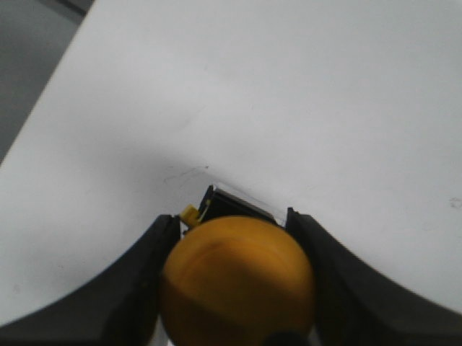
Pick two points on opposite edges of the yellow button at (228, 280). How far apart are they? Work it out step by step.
Real size ≈ 3.6 cm
Endpoints: (162, 280), (312, 280)
Size in the image = 312 - 162 = 150 px
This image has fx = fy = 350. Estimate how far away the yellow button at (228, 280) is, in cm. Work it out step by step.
Distance = focal length · real size / size in the image = 350 · 3.6 / 150 = 8.4 cm
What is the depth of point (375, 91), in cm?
20.1
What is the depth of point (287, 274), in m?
0.09
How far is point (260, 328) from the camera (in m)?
0.08
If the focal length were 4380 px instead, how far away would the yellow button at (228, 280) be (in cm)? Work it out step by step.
Distance = focal length · real size / size in the image = 4380 · 3.6 / 150 = 105.1 cm
